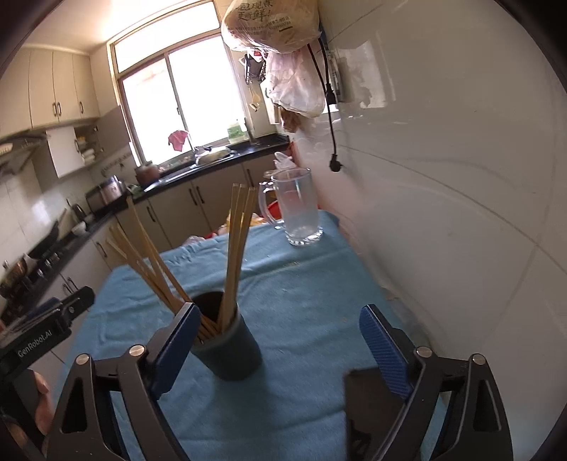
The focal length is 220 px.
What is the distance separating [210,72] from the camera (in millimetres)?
1427

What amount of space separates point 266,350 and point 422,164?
366 mm

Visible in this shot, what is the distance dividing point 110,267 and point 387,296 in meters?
1.61

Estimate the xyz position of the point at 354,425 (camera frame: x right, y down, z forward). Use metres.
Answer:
(0.077, 0.184, 0.156)

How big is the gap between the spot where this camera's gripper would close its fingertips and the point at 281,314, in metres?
0.21

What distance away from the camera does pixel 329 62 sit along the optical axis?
15.28 inches

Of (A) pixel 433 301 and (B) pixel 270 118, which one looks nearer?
(A) pixel 433 301

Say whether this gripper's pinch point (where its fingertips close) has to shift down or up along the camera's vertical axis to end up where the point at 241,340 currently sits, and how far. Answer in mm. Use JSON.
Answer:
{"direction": "down", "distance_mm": 68}

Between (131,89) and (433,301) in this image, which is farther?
(131,89)

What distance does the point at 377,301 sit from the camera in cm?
29.6

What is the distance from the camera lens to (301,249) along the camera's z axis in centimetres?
45.3

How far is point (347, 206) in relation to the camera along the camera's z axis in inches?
27.14

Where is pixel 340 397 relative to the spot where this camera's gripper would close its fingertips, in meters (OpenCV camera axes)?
(0.069, 0.136, 0.067)

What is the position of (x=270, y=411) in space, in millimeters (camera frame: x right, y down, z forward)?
(-10, 192, 200)

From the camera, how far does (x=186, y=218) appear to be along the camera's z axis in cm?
147.9

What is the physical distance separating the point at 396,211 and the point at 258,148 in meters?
1.23

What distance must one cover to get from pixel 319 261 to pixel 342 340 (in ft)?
0.57

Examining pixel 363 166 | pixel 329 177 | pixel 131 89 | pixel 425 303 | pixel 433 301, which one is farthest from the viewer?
pixel 131 89

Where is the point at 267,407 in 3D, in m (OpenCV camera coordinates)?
(-0.014, 0.191, 0.204)

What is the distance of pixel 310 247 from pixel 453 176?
0.31 meters

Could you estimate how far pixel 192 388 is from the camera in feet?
0.78

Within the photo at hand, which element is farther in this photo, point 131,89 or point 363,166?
point 131,89

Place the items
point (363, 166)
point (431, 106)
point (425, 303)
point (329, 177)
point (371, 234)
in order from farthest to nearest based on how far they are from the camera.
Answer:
point (329, 177)
point (371, 234)
point (363, 166)
point (425, 303)
point (431, 106)

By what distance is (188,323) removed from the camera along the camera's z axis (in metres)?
0.09

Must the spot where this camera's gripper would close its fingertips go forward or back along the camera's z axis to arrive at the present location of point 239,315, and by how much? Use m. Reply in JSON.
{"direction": "forward", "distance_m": 0.089}

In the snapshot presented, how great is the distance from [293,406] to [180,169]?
2.04 m

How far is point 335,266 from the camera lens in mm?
386
